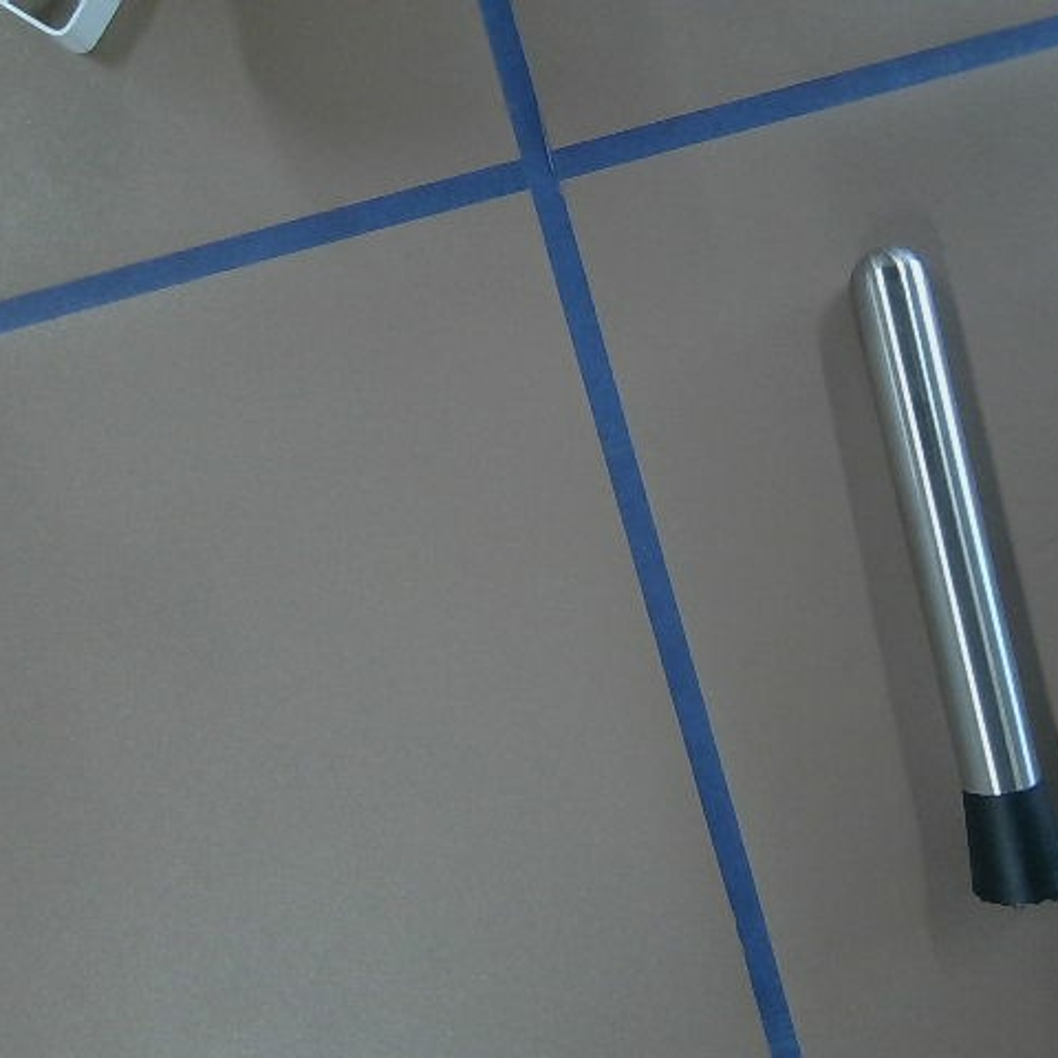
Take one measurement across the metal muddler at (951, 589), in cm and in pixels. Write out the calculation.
True span ≈ 21.1 cm
Edge pixels: (870, 255), (1028, 902)
Span in pixels = √((1028 - 870)² + (902 - 255)²) = 666 px
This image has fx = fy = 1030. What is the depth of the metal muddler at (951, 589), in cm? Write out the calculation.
Depth = focal length · true span / span in pixels = 1030 · 21.1 / 666 = 32.6 cm
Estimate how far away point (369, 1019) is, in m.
0.34
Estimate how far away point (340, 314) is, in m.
0.33
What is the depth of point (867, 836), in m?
0.34
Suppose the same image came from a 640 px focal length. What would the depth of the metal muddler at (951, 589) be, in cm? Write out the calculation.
Depth = focal length · true span / span in pixels = 640 · 21.1 / 666 = 20.3 cm
